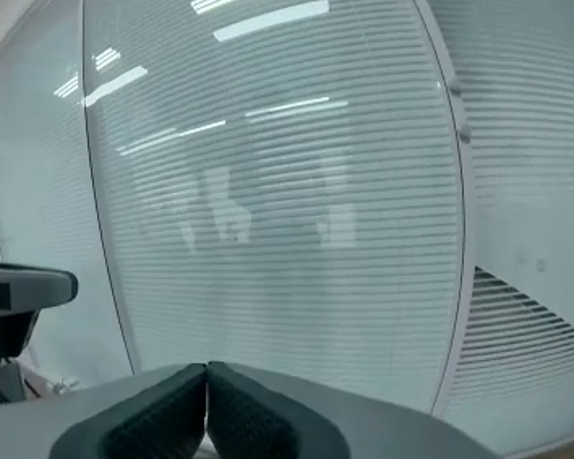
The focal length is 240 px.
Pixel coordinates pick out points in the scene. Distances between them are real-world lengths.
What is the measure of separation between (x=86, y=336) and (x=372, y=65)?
145.8 centimetres

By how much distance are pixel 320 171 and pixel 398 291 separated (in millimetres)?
357

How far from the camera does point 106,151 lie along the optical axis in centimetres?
69.5

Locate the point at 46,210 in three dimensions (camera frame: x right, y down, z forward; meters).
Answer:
(-1.060, -0.107, 0.755)

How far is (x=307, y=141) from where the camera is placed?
24.15 inches

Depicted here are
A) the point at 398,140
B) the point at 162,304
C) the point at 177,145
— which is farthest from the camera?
the point at 162,304

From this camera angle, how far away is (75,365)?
0.872 metres

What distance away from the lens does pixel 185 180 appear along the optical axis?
2.213ft

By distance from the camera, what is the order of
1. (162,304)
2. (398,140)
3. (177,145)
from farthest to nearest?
(162,304) > (177,145) > (398,140)

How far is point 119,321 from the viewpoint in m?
0.760

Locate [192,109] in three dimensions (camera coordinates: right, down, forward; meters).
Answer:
(-0.258, -0.356, 0.638)

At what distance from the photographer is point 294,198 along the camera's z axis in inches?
25.15

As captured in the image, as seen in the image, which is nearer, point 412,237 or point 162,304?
point 412,237

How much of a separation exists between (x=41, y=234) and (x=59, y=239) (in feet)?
0.563

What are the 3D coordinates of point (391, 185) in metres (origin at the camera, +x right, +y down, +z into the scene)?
(0.252, -0.104, 0.597)

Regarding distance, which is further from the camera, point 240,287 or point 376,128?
point 240,287

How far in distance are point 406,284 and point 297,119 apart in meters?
0.491

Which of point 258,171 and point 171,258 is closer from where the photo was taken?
point 258,171

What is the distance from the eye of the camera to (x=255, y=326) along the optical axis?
0.707 metres

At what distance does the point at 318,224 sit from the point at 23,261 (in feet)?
5.010

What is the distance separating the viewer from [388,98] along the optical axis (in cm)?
56.9

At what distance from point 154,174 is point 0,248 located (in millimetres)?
1417

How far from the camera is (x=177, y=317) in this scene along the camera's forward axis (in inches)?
29.47
